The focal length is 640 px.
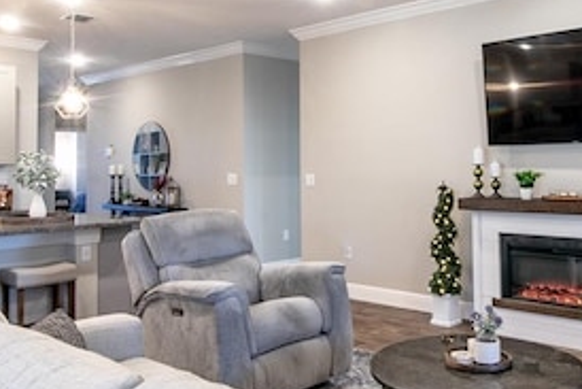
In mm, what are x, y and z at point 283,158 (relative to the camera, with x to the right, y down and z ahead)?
(-62, -450, 7654)

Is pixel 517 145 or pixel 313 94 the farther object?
pixel 313 94

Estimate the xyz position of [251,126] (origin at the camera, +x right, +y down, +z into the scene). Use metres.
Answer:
(-0.42, -0.79, 7.28)

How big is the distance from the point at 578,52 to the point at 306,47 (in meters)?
2.90

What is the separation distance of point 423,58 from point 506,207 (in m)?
1.57

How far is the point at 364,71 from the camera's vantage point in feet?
19.4

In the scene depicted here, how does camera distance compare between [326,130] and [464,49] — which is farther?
[326,130]

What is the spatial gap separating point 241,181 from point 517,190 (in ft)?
10.9

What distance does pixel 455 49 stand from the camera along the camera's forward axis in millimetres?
5169

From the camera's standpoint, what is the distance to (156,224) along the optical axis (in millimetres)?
3824

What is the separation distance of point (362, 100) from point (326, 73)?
0.57 m

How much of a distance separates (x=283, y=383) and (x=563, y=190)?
8.40ft

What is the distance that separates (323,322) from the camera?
3.73m

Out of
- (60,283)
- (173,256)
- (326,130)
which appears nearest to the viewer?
(173,256)

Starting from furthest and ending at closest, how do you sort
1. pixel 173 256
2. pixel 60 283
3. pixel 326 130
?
pixel 326 130 → pixel 60 283 → pixel 173 256

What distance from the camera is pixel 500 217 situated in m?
4.73

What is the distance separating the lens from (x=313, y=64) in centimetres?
641

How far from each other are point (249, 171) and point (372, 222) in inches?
73.5

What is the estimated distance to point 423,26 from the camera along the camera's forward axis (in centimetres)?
539

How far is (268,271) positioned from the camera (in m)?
4.02

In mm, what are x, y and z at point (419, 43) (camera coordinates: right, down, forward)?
(1138, -1329, 5442)

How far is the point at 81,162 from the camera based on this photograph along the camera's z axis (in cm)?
1180

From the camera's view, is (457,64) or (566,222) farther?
(457,64)
